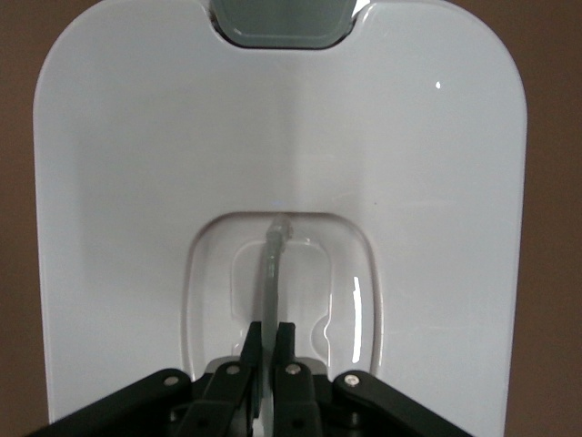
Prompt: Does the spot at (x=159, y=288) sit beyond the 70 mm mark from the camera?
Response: yes

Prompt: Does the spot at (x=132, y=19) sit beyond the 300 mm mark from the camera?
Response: no

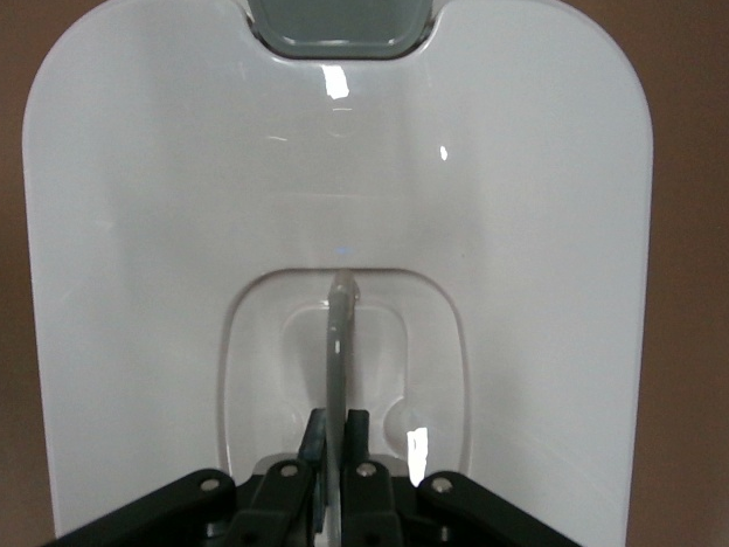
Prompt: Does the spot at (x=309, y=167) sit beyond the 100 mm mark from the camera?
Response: yes

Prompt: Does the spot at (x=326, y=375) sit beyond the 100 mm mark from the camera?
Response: yes

